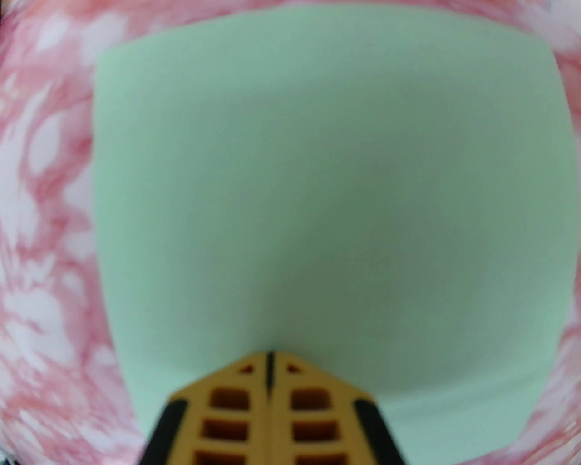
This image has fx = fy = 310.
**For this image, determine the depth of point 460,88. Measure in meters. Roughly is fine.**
About 0.08 m

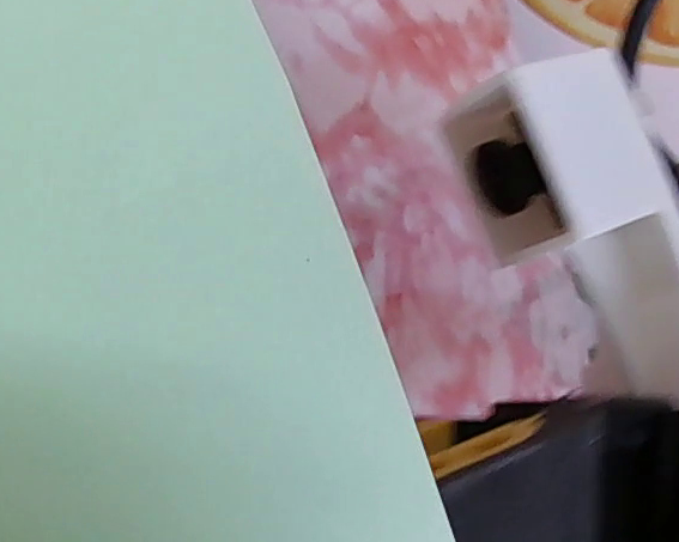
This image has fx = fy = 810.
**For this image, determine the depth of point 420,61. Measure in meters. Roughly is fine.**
About 0.41 m

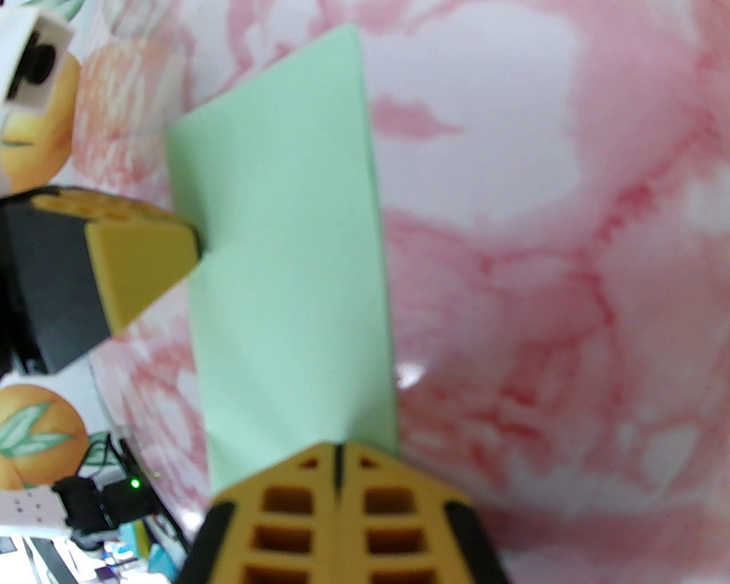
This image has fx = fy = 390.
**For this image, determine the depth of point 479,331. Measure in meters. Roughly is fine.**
About 0.06 m

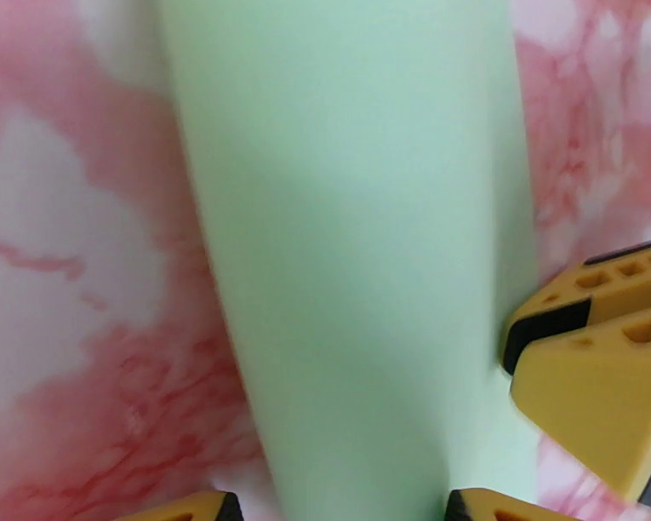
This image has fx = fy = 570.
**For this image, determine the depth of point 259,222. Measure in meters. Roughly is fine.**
About 0.07 m

